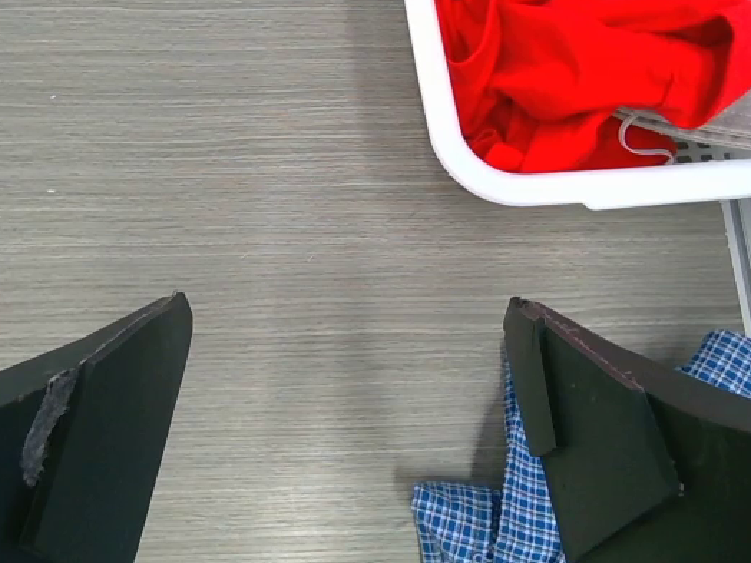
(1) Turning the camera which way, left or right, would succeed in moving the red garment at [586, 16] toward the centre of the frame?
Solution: right
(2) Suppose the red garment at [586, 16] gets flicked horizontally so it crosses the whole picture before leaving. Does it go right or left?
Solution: left
